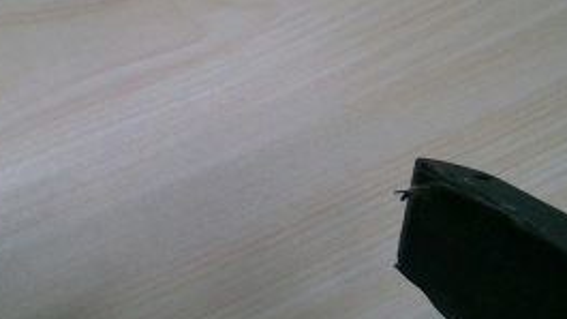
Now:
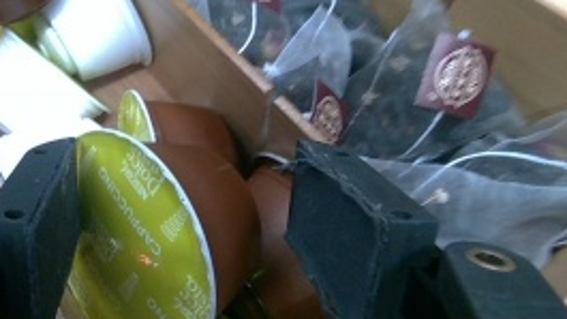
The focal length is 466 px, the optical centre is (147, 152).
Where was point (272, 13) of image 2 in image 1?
out of view
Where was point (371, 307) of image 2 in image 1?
on the gripper
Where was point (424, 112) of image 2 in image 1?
out of view
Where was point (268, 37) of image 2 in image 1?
out of view
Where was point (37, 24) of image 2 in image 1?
out of view
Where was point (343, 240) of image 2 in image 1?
on the gripper
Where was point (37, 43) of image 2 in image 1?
out of view
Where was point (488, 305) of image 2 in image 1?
on the gripper
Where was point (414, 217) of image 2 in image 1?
on the gripper
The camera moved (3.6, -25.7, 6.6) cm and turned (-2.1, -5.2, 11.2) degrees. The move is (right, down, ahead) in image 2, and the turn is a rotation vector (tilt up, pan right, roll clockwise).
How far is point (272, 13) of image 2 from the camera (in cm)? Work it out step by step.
Match in image 1: out of view, so can't triangulate
Depth: about 14.6 cm
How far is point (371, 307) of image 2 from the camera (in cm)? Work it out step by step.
Match in image 1: it moves with the camera, so can't triangulate
Depth: about 6.7 cm
